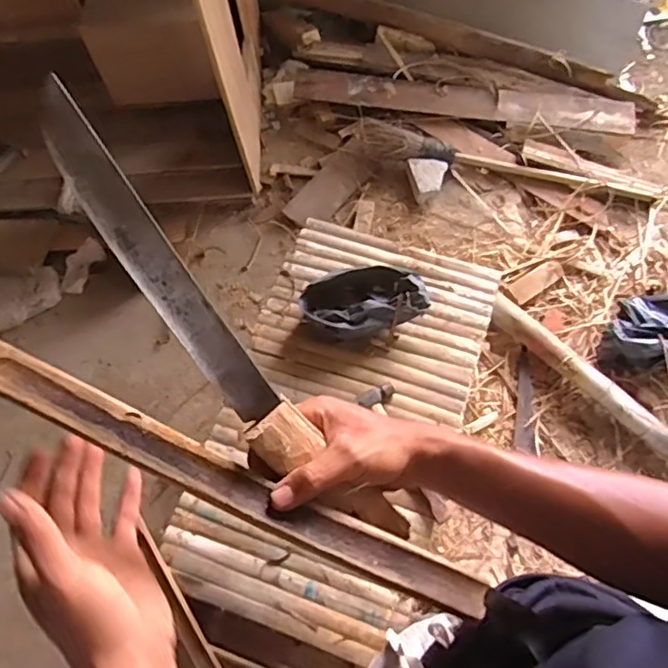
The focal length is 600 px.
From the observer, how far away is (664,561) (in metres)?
0.394

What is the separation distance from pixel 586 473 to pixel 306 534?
8.06 inches

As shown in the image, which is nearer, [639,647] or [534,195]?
[639,647]

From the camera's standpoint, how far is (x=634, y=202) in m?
1.702

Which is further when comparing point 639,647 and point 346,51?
point 346,51

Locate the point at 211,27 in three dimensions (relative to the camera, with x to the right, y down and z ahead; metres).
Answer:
(-0.265, -0.669, 1.311)

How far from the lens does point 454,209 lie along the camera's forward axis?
5.749 feet

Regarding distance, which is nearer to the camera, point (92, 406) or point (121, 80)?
point (92, 406)

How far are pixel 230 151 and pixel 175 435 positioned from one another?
1437 millimetres

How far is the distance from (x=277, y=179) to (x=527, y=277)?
31.29 inches

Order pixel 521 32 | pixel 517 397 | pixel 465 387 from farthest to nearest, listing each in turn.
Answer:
pixel 521 32, pixel 517 397, pixel 465 387

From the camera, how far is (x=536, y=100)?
1.792 m

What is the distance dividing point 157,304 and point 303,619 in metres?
0.705

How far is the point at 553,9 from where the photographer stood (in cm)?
174.4

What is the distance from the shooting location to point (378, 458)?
1.417 ft

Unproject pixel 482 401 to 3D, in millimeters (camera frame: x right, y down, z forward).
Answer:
(375, 168, 1499)

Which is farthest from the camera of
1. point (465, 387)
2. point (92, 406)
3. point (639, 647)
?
point (465, 387)

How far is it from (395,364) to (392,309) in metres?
0.097

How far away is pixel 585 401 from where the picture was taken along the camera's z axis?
4.849 feet

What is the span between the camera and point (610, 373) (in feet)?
4.947

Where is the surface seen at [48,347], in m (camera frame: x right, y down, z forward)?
(-0.745, 0.032, 1.645)

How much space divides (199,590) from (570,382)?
39.45 inches

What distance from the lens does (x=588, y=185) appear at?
5.613 ft
